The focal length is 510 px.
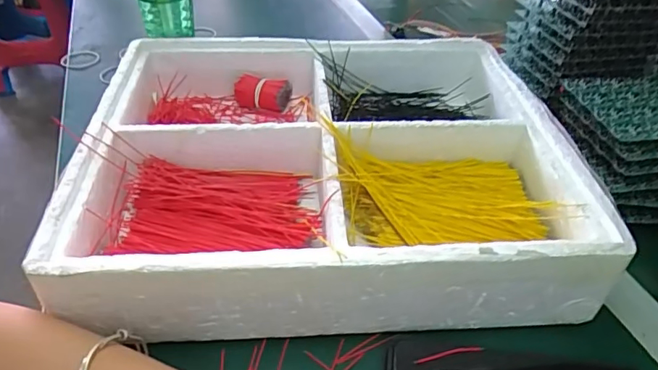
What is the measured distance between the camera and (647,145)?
0.437 m

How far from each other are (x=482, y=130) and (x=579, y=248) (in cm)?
14.7

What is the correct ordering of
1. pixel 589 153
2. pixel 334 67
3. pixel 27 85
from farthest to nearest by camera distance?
pixel 27 85, pixel 334 67, pixel 589 153

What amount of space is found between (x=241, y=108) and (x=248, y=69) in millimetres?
43

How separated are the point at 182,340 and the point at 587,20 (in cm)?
49.0

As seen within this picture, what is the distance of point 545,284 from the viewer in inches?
13.29

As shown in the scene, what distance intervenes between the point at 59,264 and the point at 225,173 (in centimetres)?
16.5

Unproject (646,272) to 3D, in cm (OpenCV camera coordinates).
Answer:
(29.9, 8.2, 48.5)

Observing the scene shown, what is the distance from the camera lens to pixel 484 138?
0.446m

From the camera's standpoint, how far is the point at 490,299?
0.345 metres

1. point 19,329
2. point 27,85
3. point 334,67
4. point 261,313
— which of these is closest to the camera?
point 19,329

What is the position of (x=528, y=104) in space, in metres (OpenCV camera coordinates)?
(0.179, -0.072, 0.462)

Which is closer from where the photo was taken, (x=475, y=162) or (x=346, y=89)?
(x=475, y=162)

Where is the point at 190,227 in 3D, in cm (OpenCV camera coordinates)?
(-10.6, 3.2, 39.3)

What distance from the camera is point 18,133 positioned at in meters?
1.960

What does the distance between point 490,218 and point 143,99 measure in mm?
340

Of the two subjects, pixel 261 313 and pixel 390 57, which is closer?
pixel 261 313

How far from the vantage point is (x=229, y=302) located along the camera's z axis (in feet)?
1.070

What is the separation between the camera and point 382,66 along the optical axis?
1.826 ft

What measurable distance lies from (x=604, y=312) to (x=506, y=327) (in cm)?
7.3

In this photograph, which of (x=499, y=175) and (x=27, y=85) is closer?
(x=499, y=175)

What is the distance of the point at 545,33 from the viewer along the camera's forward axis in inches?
22.76

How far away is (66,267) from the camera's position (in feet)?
0.989
